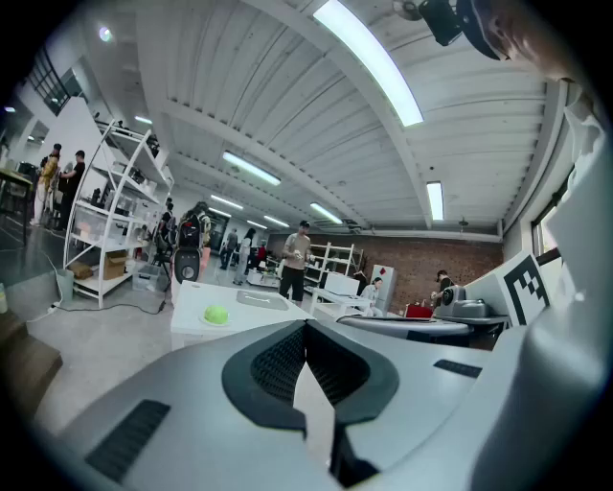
Figure out the depth difference between the point at (271, 235) and the closer point at (397, 194)
[m]

3.91 metres

How far off is the point at (332, 209) from whoever took this picture? [m]

4.31 metres

Given 5.9 metres, is the point at (248, 194) nearer the camera than that?

Yes

